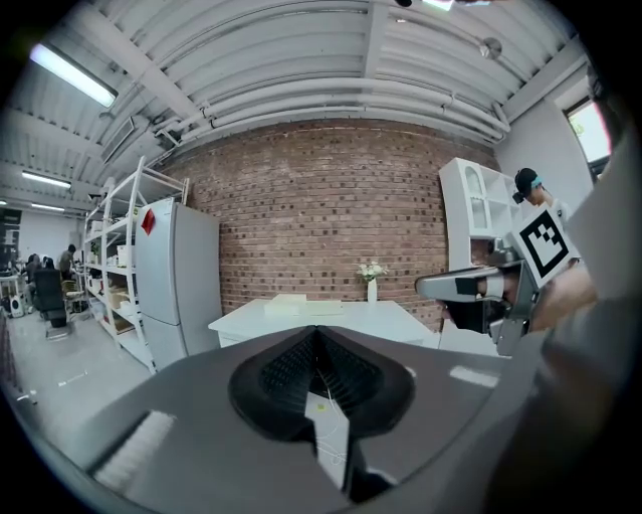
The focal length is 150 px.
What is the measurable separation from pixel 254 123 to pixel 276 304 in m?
1.88

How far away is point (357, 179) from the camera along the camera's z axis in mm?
1260

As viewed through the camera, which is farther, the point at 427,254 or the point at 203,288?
the point at 427,254

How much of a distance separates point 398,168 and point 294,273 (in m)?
1.39

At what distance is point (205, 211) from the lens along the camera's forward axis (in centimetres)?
135.0

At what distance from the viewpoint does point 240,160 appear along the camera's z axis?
4.343ft

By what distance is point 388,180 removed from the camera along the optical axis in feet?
4.08

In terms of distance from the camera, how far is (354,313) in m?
1.00

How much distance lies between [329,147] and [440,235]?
1.37 m

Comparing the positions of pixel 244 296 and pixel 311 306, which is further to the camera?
pixel 244 296

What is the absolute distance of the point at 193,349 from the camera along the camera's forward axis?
84.1cm

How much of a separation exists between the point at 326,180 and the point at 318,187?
9.3 cm

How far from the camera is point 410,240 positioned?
1239 mm

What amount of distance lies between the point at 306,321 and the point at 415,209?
1.31 metres

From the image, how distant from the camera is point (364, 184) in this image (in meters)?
1.26

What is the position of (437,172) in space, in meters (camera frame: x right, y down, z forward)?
(1.201, -0.863, 1.209)

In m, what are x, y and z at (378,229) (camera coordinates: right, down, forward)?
(0.496, -0.235, 1.254)

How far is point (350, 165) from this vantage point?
126.2cm

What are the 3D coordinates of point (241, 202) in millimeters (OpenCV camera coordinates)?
(-772, -528, 1324)

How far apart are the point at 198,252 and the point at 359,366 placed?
4.468 ft

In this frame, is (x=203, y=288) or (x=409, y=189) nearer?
(x=203, y=288)
